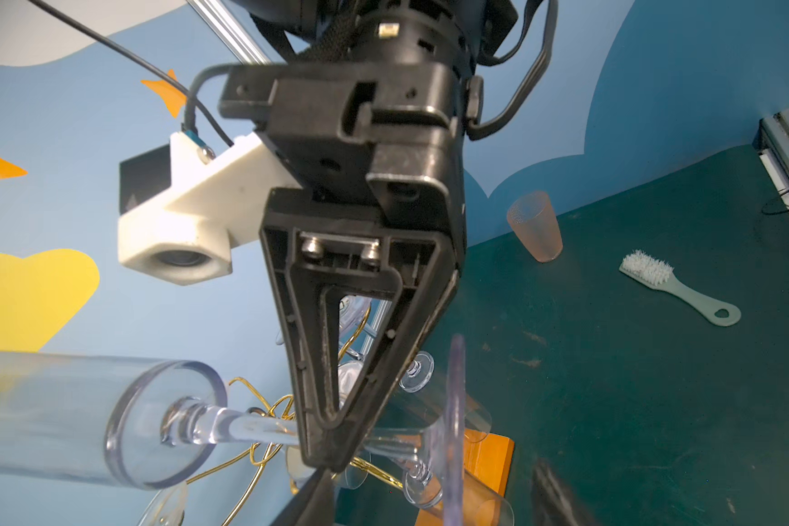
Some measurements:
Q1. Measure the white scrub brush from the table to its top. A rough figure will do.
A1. 0.02 meters

